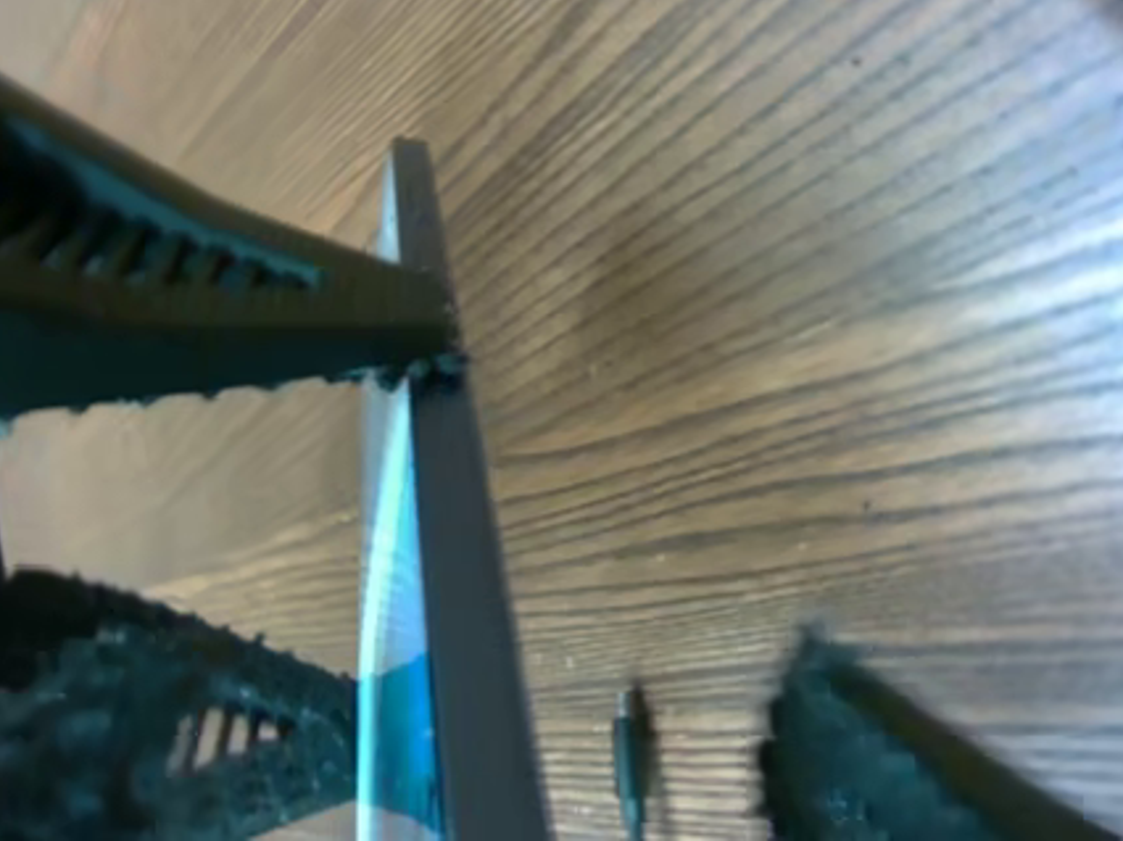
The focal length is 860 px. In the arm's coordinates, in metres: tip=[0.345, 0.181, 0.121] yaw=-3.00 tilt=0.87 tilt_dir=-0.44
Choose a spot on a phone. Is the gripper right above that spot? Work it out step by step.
Phone: at (436, 581)
Going straight down, the gripper lands at: (909, 526)
Error right in the picture ≈ 0.009 m (measured parallel to the ground, though from here the point appears left of the landing spot)
Error up in the picture ≈ 0.014 m (measured parallel to the ground, though from here the point appears below the landing spot)
Picture right, in the arm's axes = (cos(yaw), sin(yaw)) = (cos(-3.00), sin(-3.00)) = (-0.990, -0.141)
Picture up, in the arm's axes = (-sin(yaw), cos(yaw)) = (0.141, -0.990)
Move = error right * picture right + error up * picture up = 0.009 * (-0.990, -0.141) + 0.014 * (0.141, -0.990) = (-0.007, -0.015) m
New position = tip + move = (0.345, 0.181) + (-0.007, -0.015) = (0.338, 0.166) m
Length of the move = sqrt((-0.007)^2 + (-0.015)^2) = 0.017 m
Lined up (within 0.02 m)? 0.017 < 0.02, so yes
